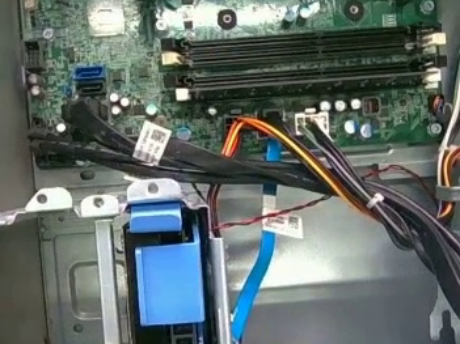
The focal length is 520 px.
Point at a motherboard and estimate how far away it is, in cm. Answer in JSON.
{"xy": [189, 5], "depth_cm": 30.5}
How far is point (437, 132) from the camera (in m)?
0.306
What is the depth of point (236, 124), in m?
0.276
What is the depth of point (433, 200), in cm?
31.5
